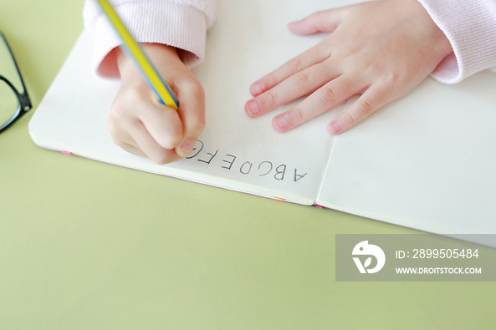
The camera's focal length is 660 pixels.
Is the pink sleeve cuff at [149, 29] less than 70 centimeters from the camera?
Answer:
Yes.
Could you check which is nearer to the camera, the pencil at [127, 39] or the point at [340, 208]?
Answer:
The pencil at [127, 39] is closer.
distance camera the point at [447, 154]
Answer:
Depth: 44.1 centimeters.
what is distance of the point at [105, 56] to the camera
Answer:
48.4 centimeters.
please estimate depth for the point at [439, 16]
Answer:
Roughly 46.3 centimeters.
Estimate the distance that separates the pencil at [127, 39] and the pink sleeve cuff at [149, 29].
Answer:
About 13.2 centimeters.
